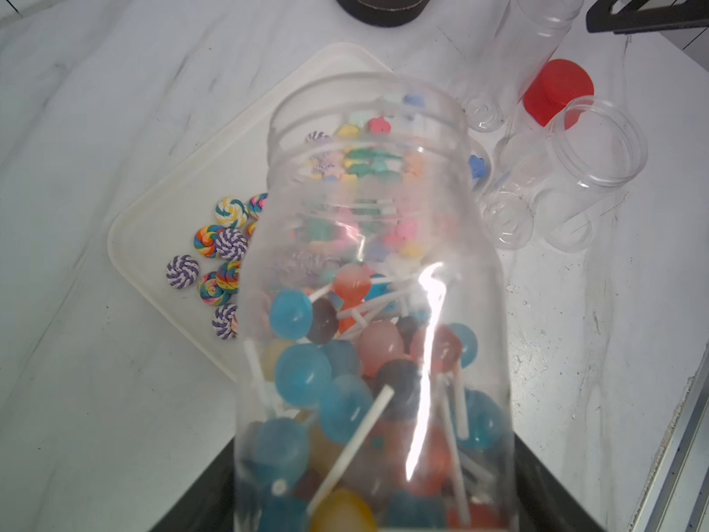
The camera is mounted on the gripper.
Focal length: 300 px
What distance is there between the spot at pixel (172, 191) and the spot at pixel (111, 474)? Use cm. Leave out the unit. 20.3
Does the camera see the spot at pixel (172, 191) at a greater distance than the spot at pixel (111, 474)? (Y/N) Y.
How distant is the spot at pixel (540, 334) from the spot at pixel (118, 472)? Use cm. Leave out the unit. 34.8
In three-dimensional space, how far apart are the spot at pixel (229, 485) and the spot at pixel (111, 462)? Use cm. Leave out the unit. 21.8
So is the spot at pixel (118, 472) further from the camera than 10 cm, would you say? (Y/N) Y.
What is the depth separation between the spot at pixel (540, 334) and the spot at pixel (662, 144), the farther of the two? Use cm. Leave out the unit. 8.0
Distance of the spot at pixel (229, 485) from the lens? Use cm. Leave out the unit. 6.9
